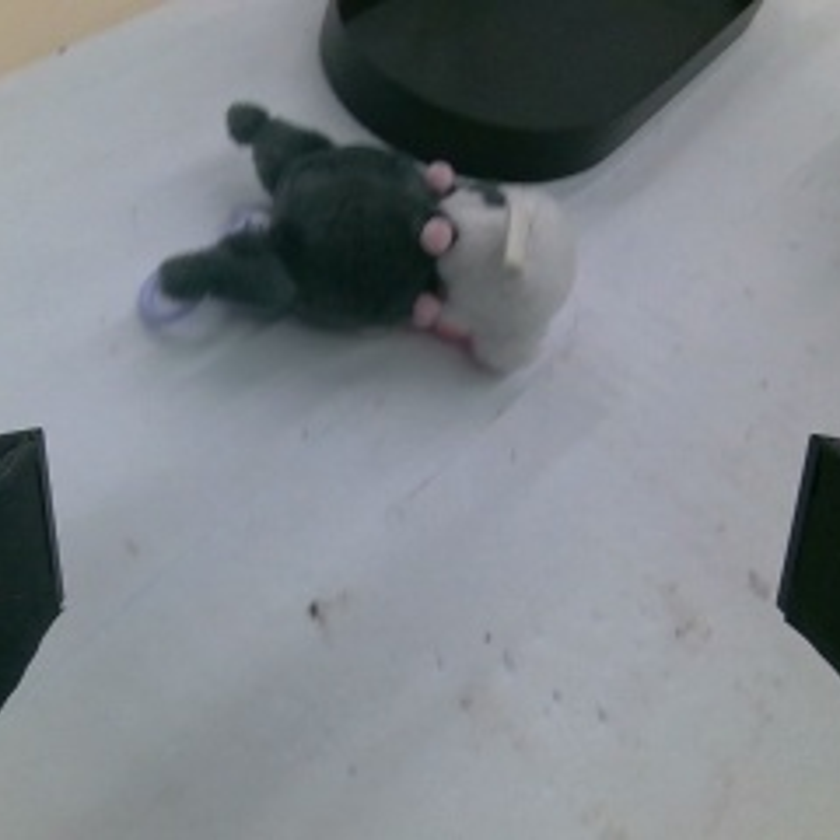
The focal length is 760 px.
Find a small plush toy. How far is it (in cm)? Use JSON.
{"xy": [330, 267], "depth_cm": 23.4}
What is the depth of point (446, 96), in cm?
34.3
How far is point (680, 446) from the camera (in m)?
0.27
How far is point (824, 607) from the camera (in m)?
0.09
